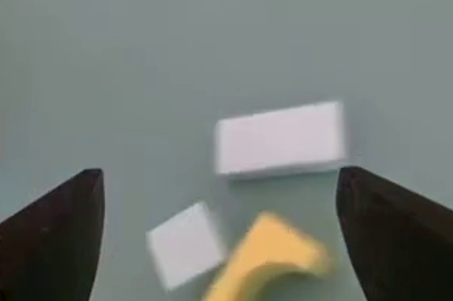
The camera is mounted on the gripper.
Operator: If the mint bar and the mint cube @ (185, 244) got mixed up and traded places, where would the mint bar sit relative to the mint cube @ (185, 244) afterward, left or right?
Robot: left
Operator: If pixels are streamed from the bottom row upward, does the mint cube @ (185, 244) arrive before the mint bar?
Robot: yes
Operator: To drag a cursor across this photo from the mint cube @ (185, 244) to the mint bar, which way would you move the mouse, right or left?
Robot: right
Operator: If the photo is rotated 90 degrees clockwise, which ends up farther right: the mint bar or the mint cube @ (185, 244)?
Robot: the mint bar
